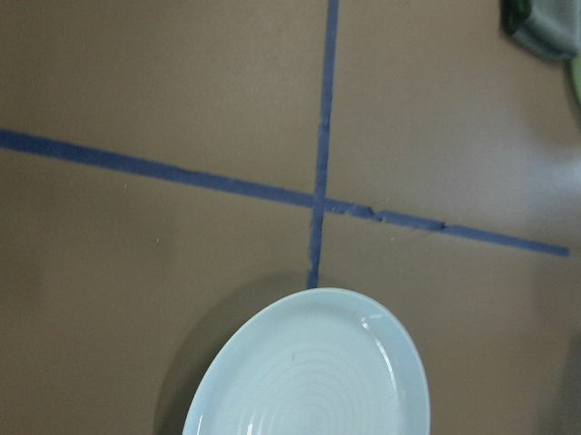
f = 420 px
Point (556, 33) has a depth from the camera of 44 cm.
Measured from the camera, point (397, 139) is 35 cm away.
Of point (64, 275) and point (284, 414), nearest the camera position is point (64, 275).
The distance between the lens and point (330, 120) is 32 cm.
From point (397, 139) to point (330, 120) it is 7 cm.
Measured from the camera, point (379, 171) is 34 cm away.
distance from point (556, 33) to point (544, 202) is roughly 18 cm
